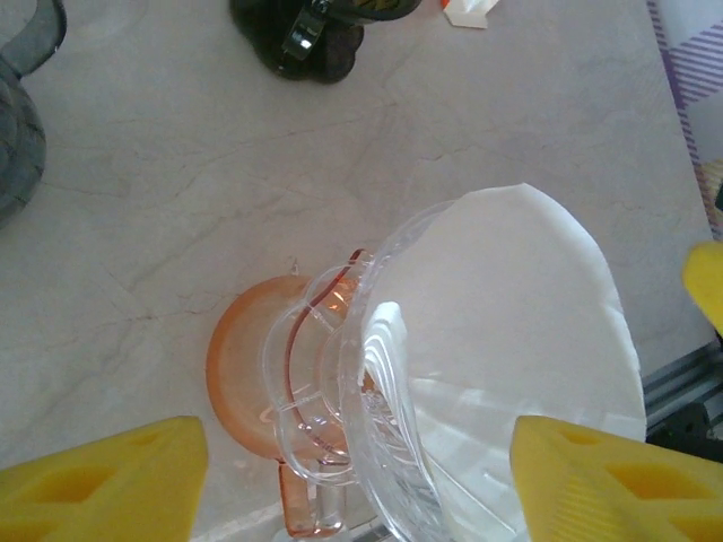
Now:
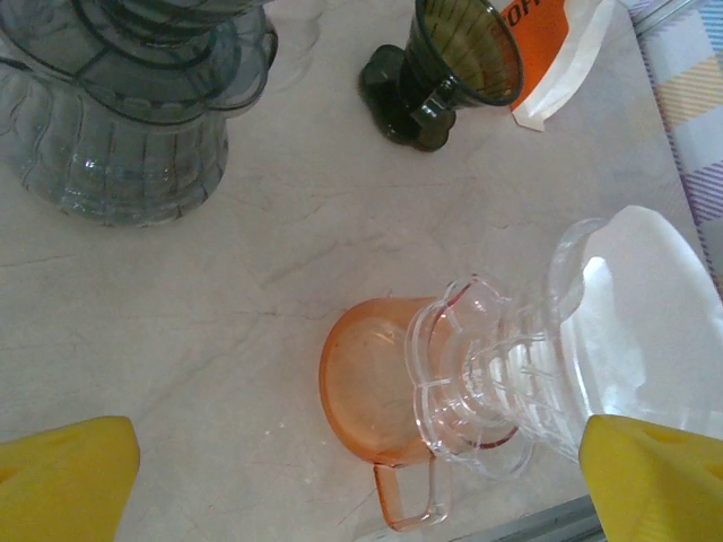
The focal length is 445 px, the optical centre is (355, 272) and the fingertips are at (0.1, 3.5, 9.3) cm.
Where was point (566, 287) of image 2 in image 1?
[358, 341]
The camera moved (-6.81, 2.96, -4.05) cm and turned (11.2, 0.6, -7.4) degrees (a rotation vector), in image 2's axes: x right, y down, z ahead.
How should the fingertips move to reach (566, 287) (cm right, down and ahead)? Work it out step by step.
In image 1: (358, 341)
Lens distortion: small
With the camera's turn undone = (358, 341) rotated by (-11.2, -0.6, 7.4) degrees = (338, 433)
Disparity in x = 338 - 566 = -228 px
Pixels from centre = 338 - 355 = -17 px
Depth = (focal length * move right - pixels from centre * move ahead) / disparity = (445 * (-6.81) - (-17) * (-4.05)) / (-228) = (-3030.45 - 68.85) / (-228) = -3099.3 / (-228) = 13.6 cm
Right of the camera = (x - centre x) * depth / focal length = (566 - 355) * 13.6 / 445 = 6.4 cm
Down from the camera = (y - centre y) * depth / focal length = (287 - 272) * 13.6 / 445 = 0.5 cm
Offset = (right, down, depth) - fingertips = (6.4, 0.5, 13.6) - (0.1, 3.5, 9.3) = (6.3, -3.0, 4.3) cm
Is that point where the fingertips would close? no
